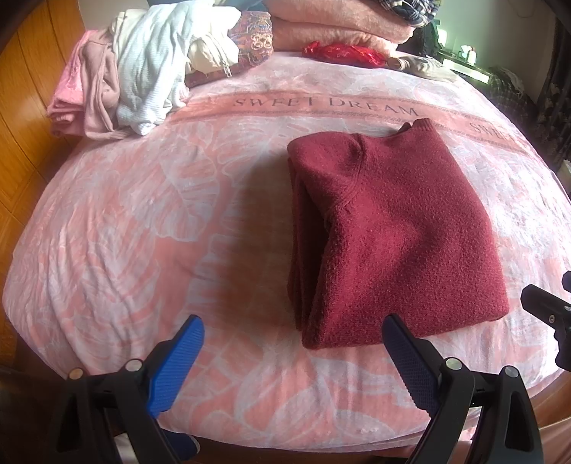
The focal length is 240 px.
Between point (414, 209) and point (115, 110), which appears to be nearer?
point (414, 209)

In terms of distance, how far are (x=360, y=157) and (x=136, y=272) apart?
330 millimetres

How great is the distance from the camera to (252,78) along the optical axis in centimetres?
59.7

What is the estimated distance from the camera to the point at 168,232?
298 millimetres

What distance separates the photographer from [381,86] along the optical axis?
0.517 meters

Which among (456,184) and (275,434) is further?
(456,184)

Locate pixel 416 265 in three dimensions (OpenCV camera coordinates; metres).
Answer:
(0.117, 0.029, 0.186)

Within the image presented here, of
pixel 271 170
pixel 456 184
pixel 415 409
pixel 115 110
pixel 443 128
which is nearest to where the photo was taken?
pixel 415 409

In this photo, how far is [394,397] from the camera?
0.163 meters

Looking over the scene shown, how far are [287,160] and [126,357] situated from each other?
0.353m

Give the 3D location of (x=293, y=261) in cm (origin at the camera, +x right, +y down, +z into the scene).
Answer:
(0.7, 2.8, 22.3)

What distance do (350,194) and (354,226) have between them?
39mm

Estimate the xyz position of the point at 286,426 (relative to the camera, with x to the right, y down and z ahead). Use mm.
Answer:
(-1, 179, 162)

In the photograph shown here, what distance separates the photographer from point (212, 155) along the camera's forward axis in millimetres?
380

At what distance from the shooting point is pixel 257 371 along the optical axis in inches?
7.66

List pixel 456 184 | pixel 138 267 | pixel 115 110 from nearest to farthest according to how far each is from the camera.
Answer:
1. pixel 456 184
2. pixel 138 267
3. pixel 115 110

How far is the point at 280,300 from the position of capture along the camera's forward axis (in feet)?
0.767

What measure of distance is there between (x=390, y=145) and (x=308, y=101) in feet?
0.845

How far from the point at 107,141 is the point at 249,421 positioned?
2.571 ft

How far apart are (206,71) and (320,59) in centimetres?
42.1

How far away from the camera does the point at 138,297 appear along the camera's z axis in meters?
0.248

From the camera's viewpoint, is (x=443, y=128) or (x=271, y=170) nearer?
(x=271, y=170)

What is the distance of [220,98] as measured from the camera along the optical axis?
0.525 m
